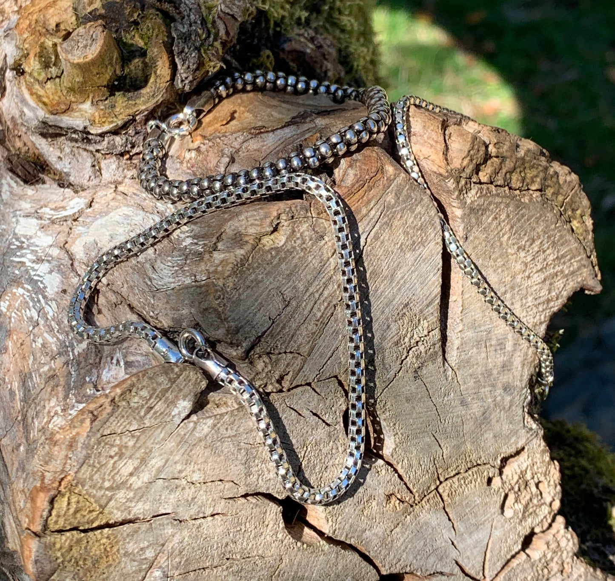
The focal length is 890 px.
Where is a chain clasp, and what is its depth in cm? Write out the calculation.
Location: (184, 117)
Endpoints: (150, 132), (214, 99)
Size in pixels = sqrt((214 - 150)^2 + (132 - 99)^2) = 72 px
True size ≈ 1.8 cm
Depth = focal length * true size / size in pixels = 890 * 1.8 / 72 = 22.2 cm
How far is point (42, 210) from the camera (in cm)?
22.0
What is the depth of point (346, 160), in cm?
21.2
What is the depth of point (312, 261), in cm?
20.6
